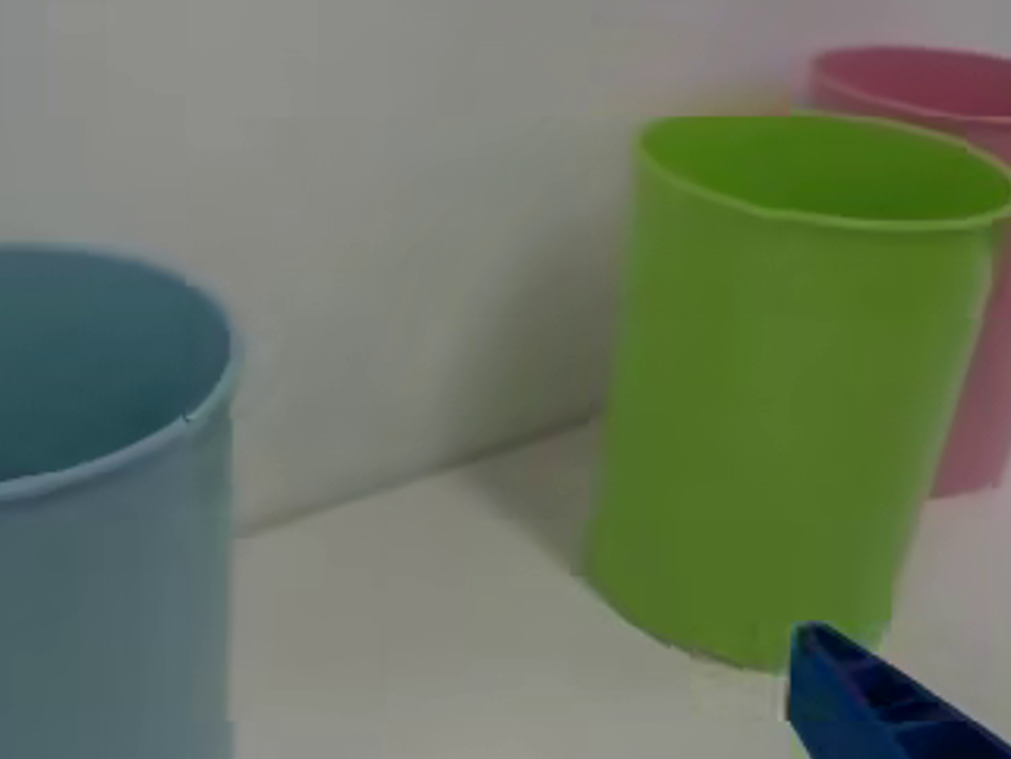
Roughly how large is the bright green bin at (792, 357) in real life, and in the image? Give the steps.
Real span ~ 26.0 cm
Opposite edges: (769, 664), (836, 117)
Span in pixels = sqrt((836 - 769)**2 + (664 - 117)**2) = 551 px
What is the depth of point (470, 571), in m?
0.631
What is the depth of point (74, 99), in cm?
51.7
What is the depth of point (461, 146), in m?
0.631
